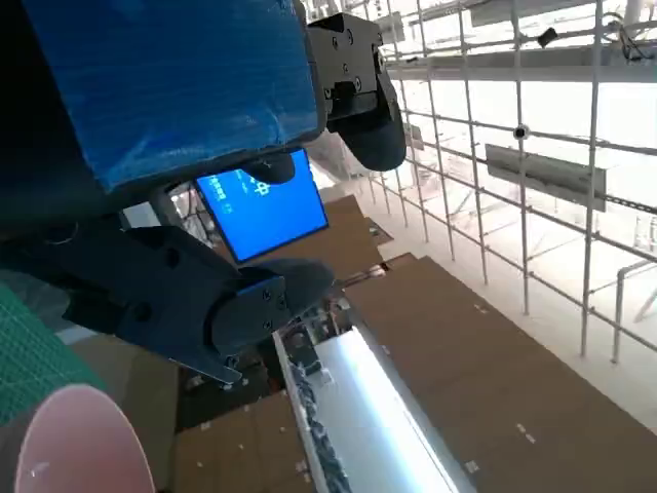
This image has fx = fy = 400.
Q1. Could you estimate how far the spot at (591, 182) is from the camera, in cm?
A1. Around 276.5 centimeters.

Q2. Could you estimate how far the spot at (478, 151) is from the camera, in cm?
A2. Around 380.6 centimeters.

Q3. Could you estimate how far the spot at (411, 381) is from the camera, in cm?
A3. Around 260.7 centimeters.

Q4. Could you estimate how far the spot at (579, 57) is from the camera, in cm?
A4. Around 248.8 centimeters.

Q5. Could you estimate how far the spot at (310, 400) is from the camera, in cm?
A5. Around 279.0 centimeters.

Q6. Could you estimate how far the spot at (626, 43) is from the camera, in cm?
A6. Around 215.5 centimeters.

